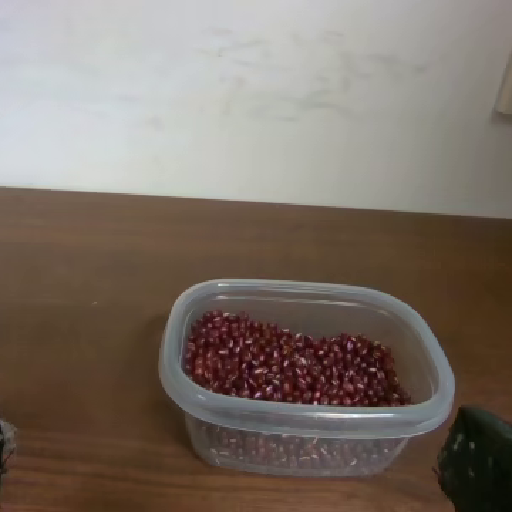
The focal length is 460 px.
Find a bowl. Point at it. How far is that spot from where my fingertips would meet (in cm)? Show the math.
Where the fingertips would meet: at (228, 424), depth ~ 9.5 cm
Bowl: at (272, 438), depth ~ 24.4 cm
Ahead = object depth - fingertip depth = 24.4 - 9.5 = 14.9 cm
Right of the fingertips ~ 2.3 cm
Down from the fingertips ~ 6.2 cm
Total distance = sqrt(ahead**2 + right**2 + down**2) = sqrt(14.9**2 + 2.3**2 + 6.2**2) = 16.3 cm
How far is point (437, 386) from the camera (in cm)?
24.7
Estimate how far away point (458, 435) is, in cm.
9.3
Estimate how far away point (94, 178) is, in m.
0.621
